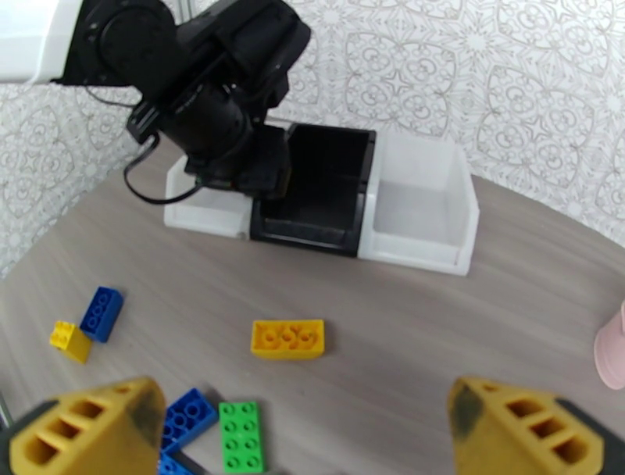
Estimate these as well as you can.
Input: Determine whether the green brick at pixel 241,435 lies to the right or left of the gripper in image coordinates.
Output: left
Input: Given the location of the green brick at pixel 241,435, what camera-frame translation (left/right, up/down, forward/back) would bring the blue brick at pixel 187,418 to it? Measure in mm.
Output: right by 50 mm, down by 5 mm, back by 10 mm
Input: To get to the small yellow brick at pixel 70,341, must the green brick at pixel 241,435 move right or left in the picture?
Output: left
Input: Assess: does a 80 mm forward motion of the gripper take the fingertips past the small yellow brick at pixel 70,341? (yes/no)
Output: no
